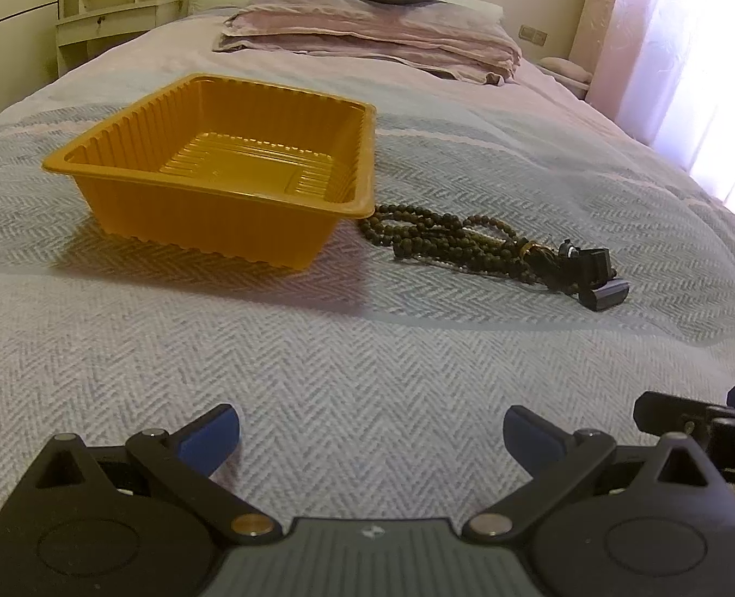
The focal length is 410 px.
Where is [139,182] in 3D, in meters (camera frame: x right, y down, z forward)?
(-0.126, -0.065, 0.192)

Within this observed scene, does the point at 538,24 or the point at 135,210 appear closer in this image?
the point at 135,210

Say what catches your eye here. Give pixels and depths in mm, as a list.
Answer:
- orange plastic tray (110, 153): 237 mm

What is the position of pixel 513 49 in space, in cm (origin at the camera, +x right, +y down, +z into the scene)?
(37.0, -64.5, 85.5)

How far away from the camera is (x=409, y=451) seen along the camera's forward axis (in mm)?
170

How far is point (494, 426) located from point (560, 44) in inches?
97.32

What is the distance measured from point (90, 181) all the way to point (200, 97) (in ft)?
0.724

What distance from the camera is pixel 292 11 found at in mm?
754

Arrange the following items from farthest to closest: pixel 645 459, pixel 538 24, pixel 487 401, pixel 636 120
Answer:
pixel 538 24, pixel 636 120, pixel 487 401, pixel 645 459

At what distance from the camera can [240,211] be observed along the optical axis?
0.211 metres

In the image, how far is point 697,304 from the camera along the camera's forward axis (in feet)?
1.082

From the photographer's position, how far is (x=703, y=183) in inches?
43.46

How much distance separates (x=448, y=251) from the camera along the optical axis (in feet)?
1.022

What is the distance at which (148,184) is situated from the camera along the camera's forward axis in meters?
0.193

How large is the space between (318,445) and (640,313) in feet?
1.019

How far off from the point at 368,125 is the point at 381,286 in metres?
0.162

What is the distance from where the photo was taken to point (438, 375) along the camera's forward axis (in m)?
0.208

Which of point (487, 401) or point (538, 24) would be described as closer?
point (487, 401)
